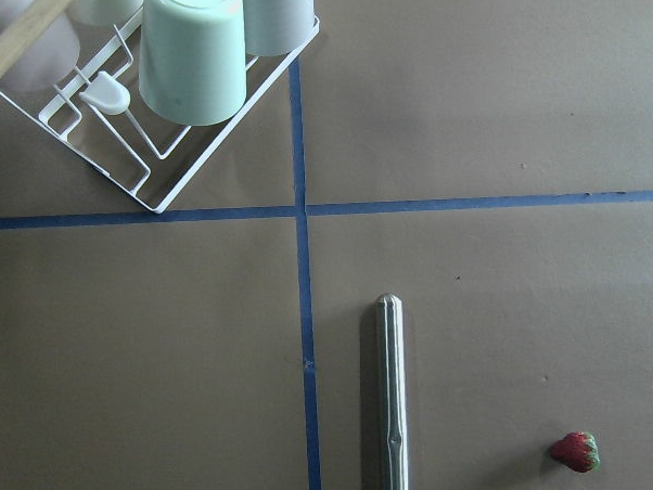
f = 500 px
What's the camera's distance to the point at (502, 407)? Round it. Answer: 0.43 meters
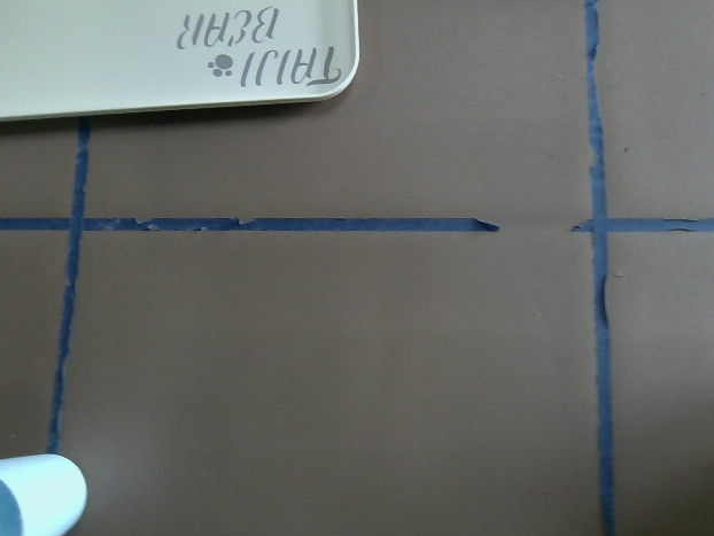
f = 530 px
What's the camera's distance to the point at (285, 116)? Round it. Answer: 0.41 meters
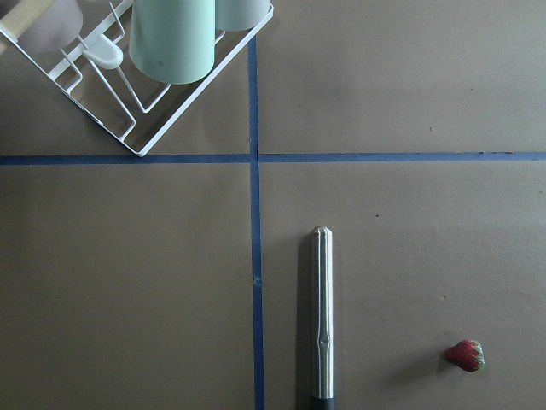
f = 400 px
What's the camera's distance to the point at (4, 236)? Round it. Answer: 0.41 meters
